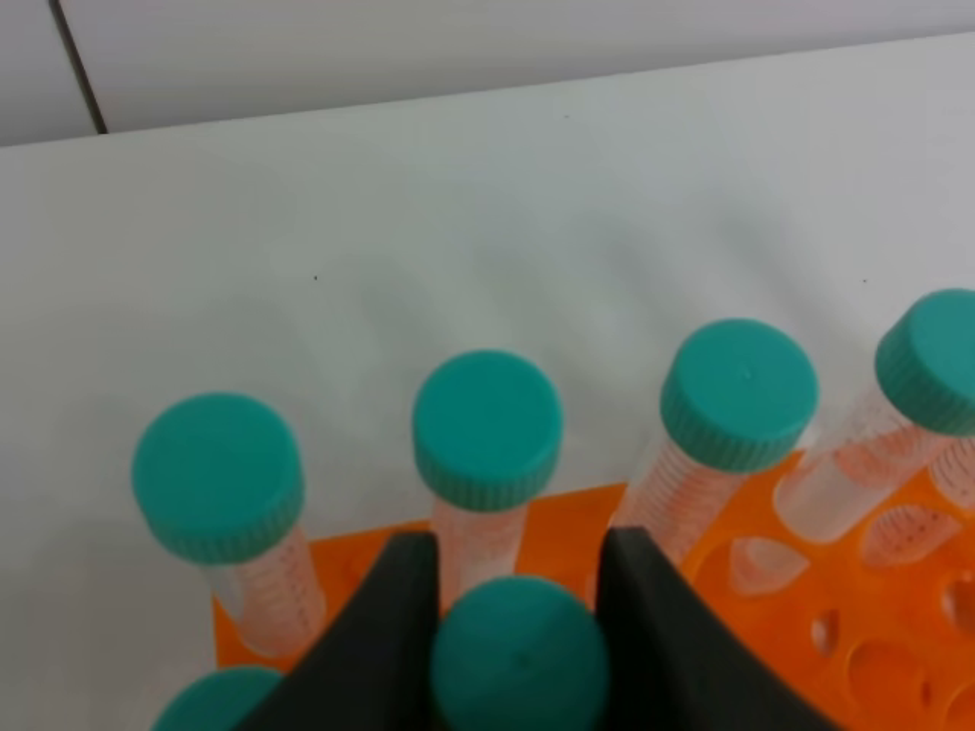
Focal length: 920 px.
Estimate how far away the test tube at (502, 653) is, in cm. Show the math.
Real span ~ 1.9 cm
Edges: (431, 653), (605, 653)
Span in pixels = 605 - 431 = 174 px
Depth = focal length * real span / span in pixels = 920 * 1.9 / 174 = 10.0 cm
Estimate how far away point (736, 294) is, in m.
0.283
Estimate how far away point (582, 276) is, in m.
0.281
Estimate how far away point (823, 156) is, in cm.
31.8
